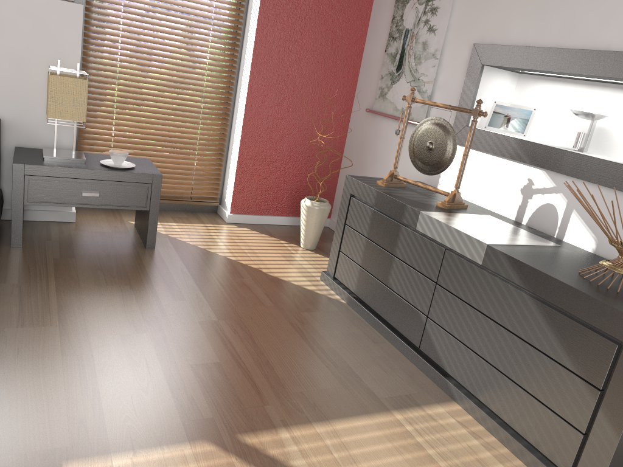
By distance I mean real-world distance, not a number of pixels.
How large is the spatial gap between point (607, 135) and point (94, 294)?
2.37 meters

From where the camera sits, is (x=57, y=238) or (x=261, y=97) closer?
(x=57, y=238)

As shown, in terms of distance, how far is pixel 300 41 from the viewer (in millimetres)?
3520

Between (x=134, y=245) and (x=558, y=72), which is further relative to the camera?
(x=134, y=245)

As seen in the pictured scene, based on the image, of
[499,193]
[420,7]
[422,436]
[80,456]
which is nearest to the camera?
[80,456]

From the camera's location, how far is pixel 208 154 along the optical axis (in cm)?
370

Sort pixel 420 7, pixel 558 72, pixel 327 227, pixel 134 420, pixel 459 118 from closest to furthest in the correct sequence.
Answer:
pixel 134 420
pixel 558 72
pixel 459 118
pixel 420 7
pixel 327 227

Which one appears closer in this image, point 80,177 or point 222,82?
point 80,177

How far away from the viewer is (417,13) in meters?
3.21

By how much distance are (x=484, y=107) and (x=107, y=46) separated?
2193 mm

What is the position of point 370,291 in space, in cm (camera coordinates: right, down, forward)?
(28, 28, 260)

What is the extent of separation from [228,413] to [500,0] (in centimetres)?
230

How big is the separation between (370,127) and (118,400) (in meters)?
2.52

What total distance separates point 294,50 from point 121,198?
151 cm

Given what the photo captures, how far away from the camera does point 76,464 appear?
1.42 m

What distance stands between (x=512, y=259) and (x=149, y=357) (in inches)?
52.3

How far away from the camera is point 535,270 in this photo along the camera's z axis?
1764mm

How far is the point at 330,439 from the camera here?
5.56ft

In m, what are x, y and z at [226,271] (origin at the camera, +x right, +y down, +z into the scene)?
(-0.45, 0.20, 2.87)

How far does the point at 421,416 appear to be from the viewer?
1.91 m

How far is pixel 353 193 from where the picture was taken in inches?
109

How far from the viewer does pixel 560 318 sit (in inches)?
65.9

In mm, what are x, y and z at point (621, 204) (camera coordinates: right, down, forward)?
(1200, -114, 2089)
